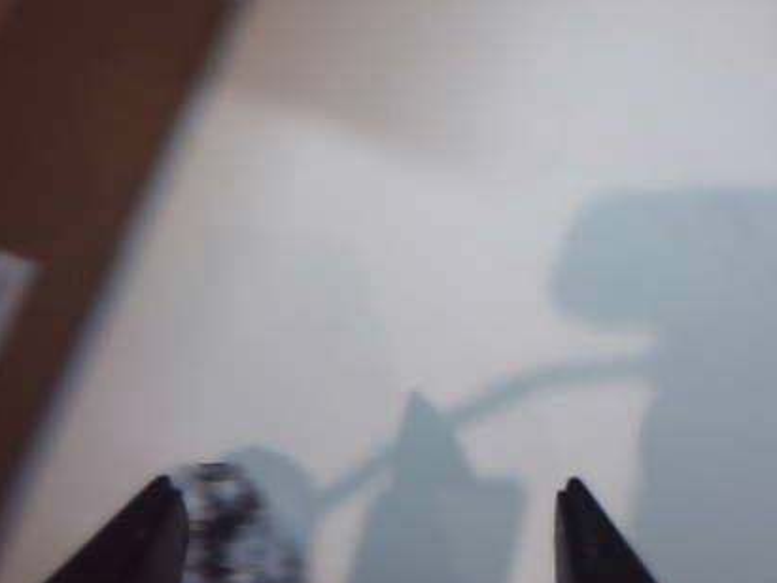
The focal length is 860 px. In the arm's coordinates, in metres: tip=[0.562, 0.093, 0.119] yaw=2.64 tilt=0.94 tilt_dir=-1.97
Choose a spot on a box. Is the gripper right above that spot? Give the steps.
Box: pixel (27, 14)
Where the gripper would land: (472, 519)
Gap right in the image ≈ -0.073 m
Gap up in the image ≈ 0.082 m
Image right, in the arm's axes = (cos(yaw), sin(yaw)) = (cos(2.64), sin(2.64)) = (-0.877, 0.481)
Image up, in the arm's axes = (-sin(yaw), cos(yaw)) = (-0.481, -0.877)
Move = gap right × image right + gap up × image up = -0.073 × (-0.877, 0.481) + 0.082 × (-0.481, -0.877) = (0.025, -0.107) m
New position = tip + move = (0.562, 0.093) + (0.025, -0.107) = (0.587, -0.014) m
Length of the move = √(0.025² + (-0.107)²) = 0.110 m
Lined up (within 0.02 m)? 0.110 ≥ 0.02, so no
